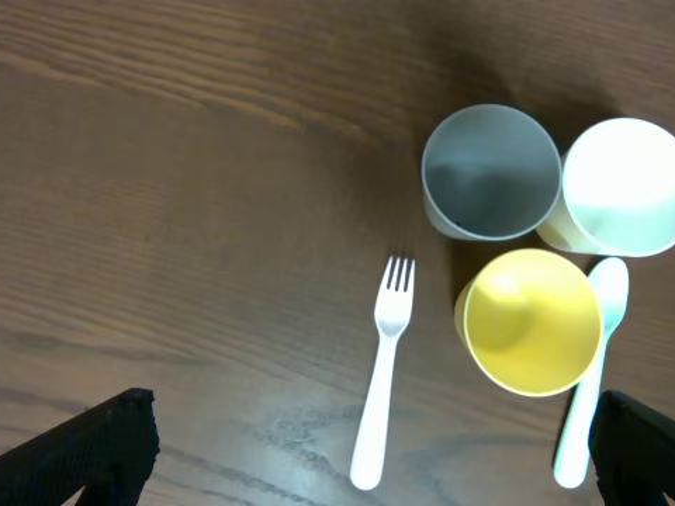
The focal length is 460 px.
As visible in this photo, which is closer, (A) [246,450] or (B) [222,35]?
(A) [246,450]

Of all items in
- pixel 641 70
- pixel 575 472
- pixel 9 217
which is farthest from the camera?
pixel 9 217

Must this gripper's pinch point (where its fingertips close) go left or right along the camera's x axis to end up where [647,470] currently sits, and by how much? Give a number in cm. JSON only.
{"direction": "right", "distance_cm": 4.4}

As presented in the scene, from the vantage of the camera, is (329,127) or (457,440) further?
(329,127)

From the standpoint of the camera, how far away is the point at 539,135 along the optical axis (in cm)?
24.7

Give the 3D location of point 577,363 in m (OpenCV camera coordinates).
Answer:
(0.130, 0.060, 0.239)

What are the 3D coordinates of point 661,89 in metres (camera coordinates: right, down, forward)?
(0.244, -0.124, 0.325)

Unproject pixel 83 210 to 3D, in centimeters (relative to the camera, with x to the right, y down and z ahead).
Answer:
(-18.7, -3.2, 34.9)

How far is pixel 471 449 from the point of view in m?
0.311

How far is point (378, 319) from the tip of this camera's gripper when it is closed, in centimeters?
22.8

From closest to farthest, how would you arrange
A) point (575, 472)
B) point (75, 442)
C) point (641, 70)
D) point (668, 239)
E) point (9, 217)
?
point (75, 442), point (668, 239), point (575, 472), point (641, 70), point (9, 217)

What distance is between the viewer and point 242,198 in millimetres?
341

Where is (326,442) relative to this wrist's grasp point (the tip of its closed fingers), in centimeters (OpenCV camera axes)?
(-1.3, 9.8, 22.4)

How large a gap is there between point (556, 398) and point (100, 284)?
13.26 inches

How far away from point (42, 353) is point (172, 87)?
0.711 feet

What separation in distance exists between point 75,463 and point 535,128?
0.821 ft

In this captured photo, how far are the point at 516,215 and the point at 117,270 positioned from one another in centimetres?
28.2

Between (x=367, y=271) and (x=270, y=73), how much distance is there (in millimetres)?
167

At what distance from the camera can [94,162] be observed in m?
0.352

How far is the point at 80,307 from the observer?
0.342 meters

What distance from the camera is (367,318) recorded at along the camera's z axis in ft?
1.068

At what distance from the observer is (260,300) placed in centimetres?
33.3

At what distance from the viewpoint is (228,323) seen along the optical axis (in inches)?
13.10

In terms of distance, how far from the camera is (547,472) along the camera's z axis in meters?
0.306

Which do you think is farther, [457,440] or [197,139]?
[197,139]

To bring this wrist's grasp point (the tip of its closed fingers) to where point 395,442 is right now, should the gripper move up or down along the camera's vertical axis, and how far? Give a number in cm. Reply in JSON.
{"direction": "down", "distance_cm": 9.8}

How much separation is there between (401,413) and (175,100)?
28.5cm
